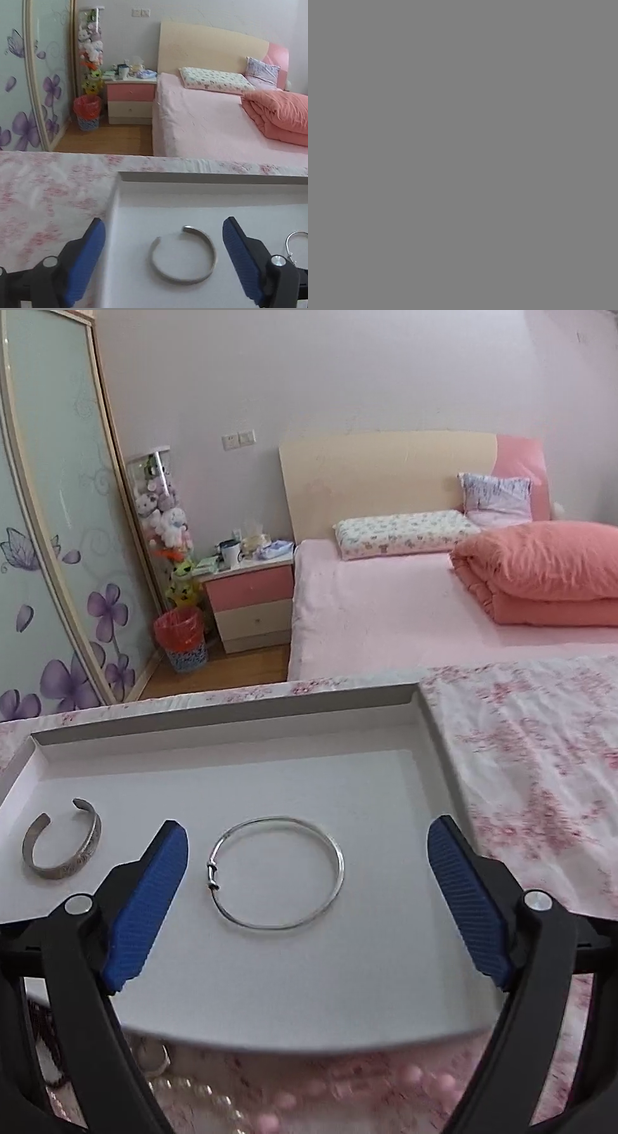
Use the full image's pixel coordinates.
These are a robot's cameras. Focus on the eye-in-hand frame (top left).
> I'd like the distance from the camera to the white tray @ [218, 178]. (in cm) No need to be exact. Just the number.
25
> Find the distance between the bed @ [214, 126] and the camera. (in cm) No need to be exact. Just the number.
113
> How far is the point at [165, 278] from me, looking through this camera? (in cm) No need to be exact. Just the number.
16
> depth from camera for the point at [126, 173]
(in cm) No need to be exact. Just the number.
24
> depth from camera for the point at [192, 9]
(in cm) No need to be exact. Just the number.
167
